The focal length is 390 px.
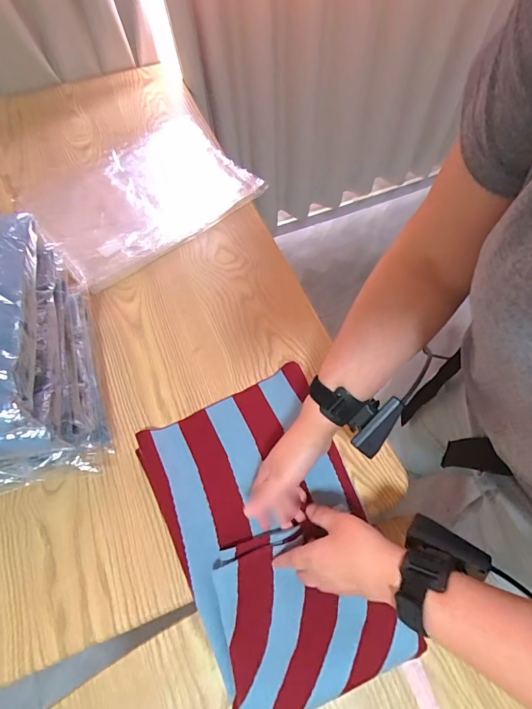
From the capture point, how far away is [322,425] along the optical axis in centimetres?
40.9

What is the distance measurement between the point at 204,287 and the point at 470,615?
55.1 centimetres

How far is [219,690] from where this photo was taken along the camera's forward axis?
413mm

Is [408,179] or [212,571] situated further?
[408,179]

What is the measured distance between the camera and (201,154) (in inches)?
32.79

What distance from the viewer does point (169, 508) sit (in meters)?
0.47

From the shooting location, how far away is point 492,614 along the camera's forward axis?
10.69 inches

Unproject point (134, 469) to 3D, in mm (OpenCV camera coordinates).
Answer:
(-174, 151, 512)

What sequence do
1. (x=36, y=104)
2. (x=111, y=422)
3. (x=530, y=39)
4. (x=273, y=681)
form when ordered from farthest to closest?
(x=36, y=104) → (x=111, y=422) → (x=273, y=681) → (x=530, y=39)

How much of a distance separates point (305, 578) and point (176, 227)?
609 mm

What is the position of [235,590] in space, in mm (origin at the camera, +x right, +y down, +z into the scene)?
(-33, 255, 419)

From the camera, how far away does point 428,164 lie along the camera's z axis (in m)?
1.74

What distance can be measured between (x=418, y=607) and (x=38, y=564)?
429 mm

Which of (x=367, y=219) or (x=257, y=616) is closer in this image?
(x=257, y=616)

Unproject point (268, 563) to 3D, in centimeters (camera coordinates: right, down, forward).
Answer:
(0.3, 23.5, 43.7)

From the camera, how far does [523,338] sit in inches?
8.39

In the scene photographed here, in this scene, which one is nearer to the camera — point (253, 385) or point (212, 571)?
point (212, 571)

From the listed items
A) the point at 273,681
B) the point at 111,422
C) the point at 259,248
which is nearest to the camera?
the point at 273,681

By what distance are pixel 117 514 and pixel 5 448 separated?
0.553ft

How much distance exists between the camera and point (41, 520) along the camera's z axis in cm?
48.9

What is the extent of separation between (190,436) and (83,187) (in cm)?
57.5

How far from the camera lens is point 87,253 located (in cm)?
67.1

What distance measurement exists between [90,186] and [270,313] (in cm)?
47.4
